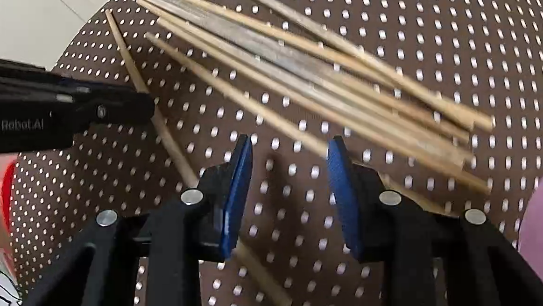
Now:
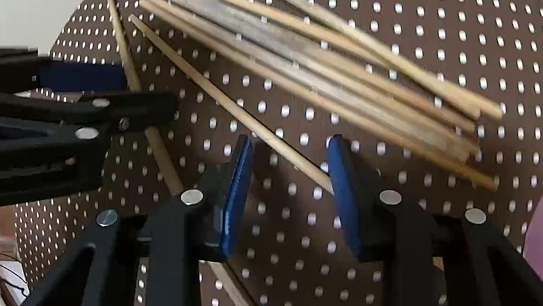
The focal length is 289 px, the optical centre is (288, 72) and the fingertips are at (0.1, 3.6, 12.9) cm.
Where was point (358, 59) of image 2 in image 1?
[367, 79]
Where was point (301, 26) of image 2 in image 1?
[316, 50]
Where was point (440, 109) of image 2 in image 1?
[438, 122]
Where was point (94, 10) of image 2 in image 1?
[106, 25]
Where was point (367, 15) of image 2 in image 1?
[374, 41]
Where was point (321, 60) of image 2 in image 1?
[334, 80]
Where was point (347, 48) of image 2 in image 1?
[357, 70]
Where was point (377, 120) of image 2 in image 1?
[385, 132]
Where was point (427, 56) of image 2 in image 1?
[427, 77]
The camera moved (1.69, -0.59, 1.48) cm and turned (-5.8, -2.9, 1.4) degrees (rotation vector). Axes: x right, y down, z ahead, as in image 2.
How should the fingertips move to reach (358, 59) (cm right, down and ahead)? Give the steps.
Same point in image 1: (367, 79)
Lens distortion: small
Without the rotation = (367, 79) rotated by (5.8, 2.9, -1.4) degrees = (383, 47)
Parallax in x = 383 - 358 = 25 px
Pixels from centre = 383 - 288 = 95 px
Depth = (focal length · move right - pixels from centre · move ahead) / parallax = (289 · 1.69 - 95 · 1.48) / 25 = (488.41 - 140.6) / 25 = 347.81 / 25 = 13.9 cm
Right of the camera = (x - centre x) · depth / focal length = (358 - 288) · 13.9 / 289 = 3.4 cm
Down from the camera = (y - centre y) · depth / focal length = (59 - 72) · 13.9 / 289 = -0.6 cm
Offset = (right, down, depth) - fingertips = (3.4, -0.6, 13.9) - (0.1, 3.6, 12.9) = (3.3, -4.2, 1.0) cm
Between the fingers? no
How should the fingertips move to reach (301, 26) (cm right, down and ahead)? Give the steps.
Same point in image 1: (316, 50)
Lens distortion: small
Without the rotation = (316, 50) rotated by (5.8, 2.9, -1.4) degrees = (330, 19)
Parallax in x = 330 - 301 = 29 px
Pixels from centre = 330 - 288 = 42 px
Depth = (focal length · move right - pixels from centre · move ahead) / parallax = (289 · 1.69 - 42 · 1.48) / 29 = (488.41 - 62.16) / 29 = 426.25 / 29 = 14.7 cm
Right of the camera = (x - centre x) · depth / focal length = (301 - 288) · 14.7 / 289 = 0.7 cm
Down from the camera = (y - centre y) · depth / focal length = (26 - 72) · 14.7 / 289 = -2.3 cm
Offset = (right, down, depth) - fingertips = (0.7, -2.3, 14.7) - (0.1, 3.6, 12.9) = (0.6, -5.9, 1.8) cm
Between the fingers? no
